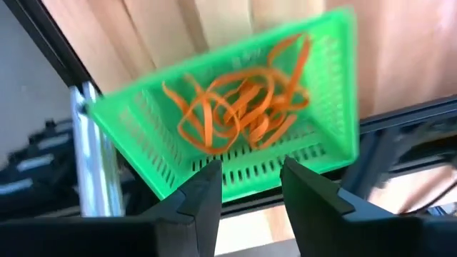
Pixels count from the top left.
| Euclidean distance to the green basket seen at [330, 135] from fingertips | 10.5 cm |
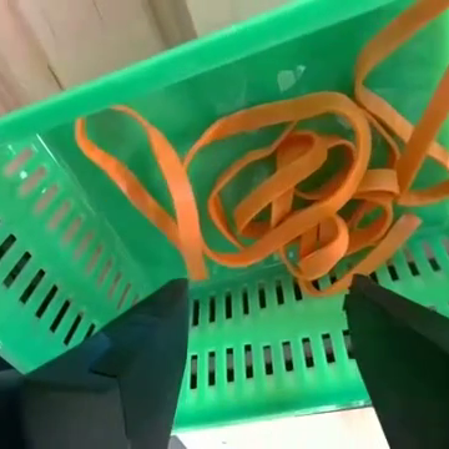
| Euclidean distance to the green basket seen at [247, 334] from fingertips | 4.7 cm |
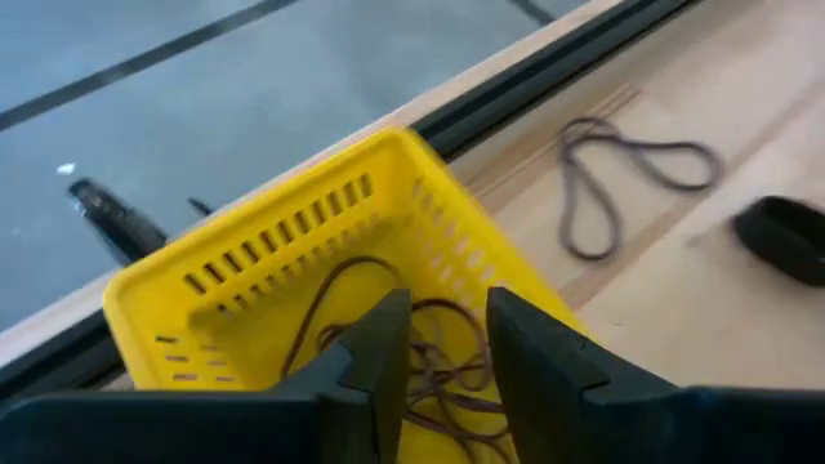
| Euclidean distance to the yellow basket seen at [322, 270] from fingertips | 8.9 cm |
